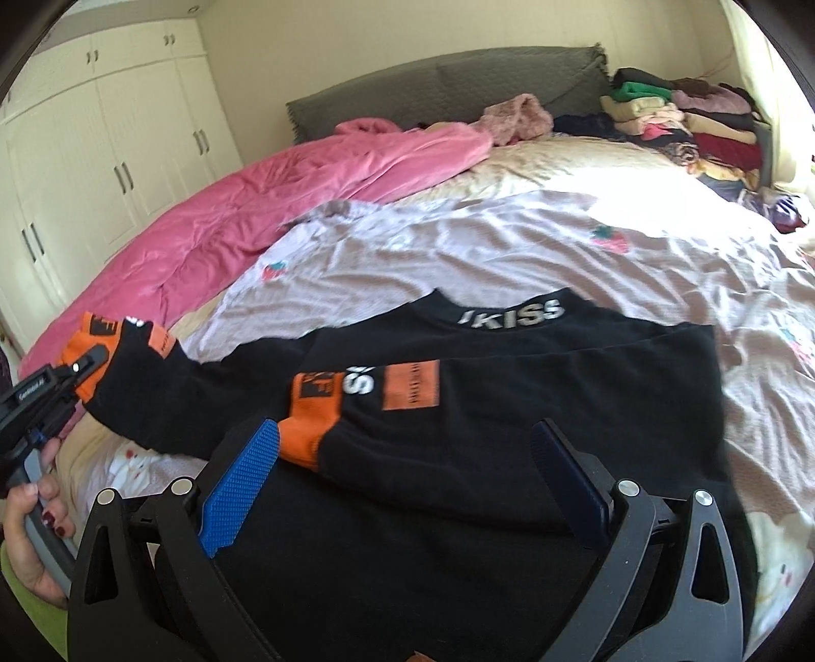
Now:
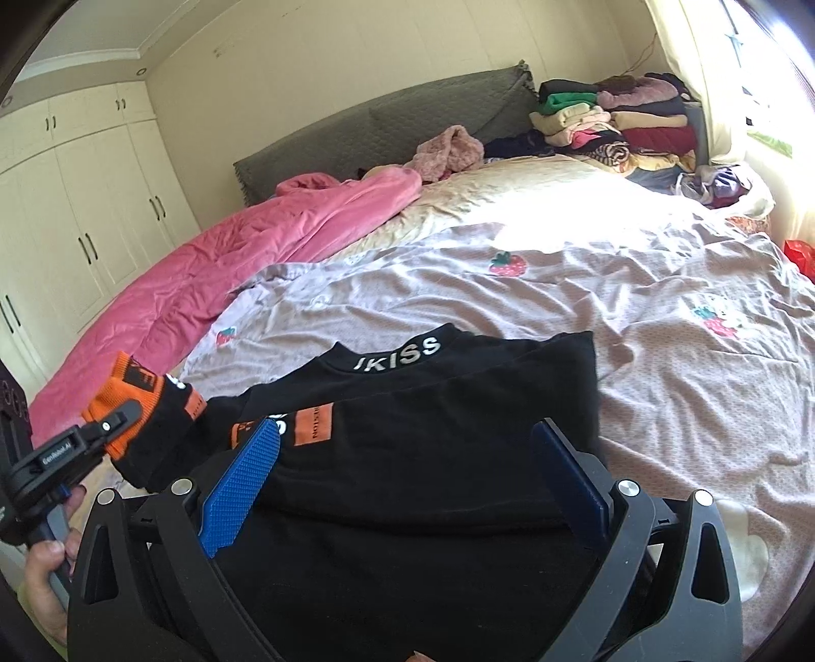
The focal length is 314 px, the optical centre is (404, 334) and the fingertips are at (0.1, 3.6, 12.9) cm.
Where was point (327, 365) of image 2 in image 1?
[424, 314]
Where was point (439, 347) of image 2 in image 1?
[563, 312]
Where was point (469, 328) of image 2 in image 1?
[587, 297]
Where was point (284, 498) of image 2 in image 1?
[376, 481]
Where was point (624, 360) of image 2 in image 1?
[733, 362]
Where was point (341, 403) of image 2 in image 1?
[449, 361]
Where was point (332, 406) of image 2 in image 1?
[437, 364]
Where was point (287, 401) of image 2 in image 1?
[369, 351]
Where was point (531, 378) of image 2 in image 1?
[665, 364]
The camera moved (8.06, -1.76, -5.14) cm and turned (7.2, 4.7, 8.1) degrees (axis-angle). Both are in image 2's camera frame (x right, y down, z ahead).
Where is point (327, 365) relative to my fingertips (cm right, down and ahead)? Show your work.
Same point in image 1: (424, 314)
Lens distortion: small
Corrected for the turn = (424, 314) rotated by (-7.2, -4.7, -8.1) degrees = (398, 353)
Disparity in x = 398 - 327 = 71 px
Pixels from centre = 398 - 404 = -6 px
Depth = (focal length · move right - pixels from centre · move ahead) / disparity = (314 · 8.06 - (-6) · (-5.14)) / 71 = (2530.84 - 30.84) / 71 = 2500 / 71 = 35.2 cm
Right of the camera ≈ -8.9 cm
Down from the camera ≈ 3.5 cm
From the fingertips = (right, down, depth) - fingertips = (-8.9, 3.5, 35.2) - (0.1, 3.6, 12.9) = (-9.0, -0.1, 22.3) cm
Would the fingertips close on that exact spot? no
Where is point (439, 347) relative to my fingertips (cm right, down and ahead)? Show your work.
Same point in image 1: (563, 312)
Lens distortion: too large to triangulate
Depth ≈ 31.6 cm
Right of the camera = (x - centre x) · depth / focal length = (439 - 404) · 31.6 / 314 = 3.5 cm
Down from the camera = (y - centre y) · depth / focal length = (347 - 334) · 31.6 / 314 = 1.3 cm
From the fingertips = (right, down, depth) - fingertips = (3.5, 1.3, 31.6) - (0.1, 3.6, 12.9) = (3.4, -2.3, 18.7) cm
Would the fingertips close on that exact spot? no
